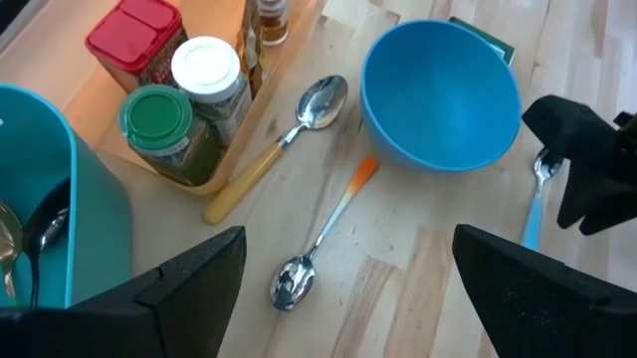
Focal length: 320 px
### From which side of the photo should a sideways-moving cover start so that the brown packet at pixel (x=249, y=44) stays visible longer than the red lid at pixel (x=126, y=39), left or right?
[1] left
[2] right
1

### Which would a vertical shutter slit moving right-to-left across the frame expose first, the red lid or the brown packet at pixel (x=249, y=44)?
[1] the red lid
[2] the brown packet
2

